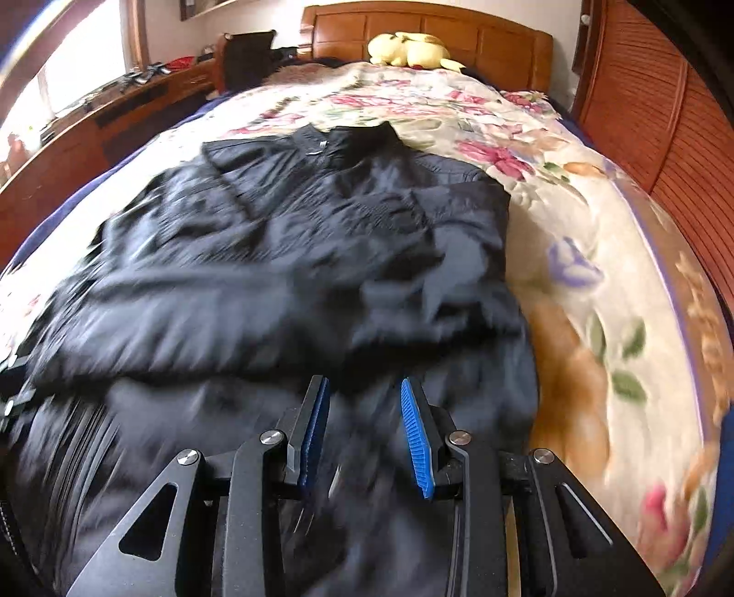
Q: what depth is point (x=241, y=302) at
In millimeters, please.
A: 161 mm.
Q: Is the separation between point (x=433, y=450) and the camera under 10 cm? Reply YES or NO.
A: YES.
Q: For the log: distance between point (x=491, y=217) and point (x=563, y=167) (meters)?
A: 0.365 m.
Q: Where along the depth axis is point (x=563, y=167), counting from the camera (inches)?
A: 15.0 in.
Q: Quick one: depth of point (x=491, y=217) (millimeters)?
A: 209 mm.
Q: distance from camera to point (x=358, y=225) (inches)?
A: 8.6 in.
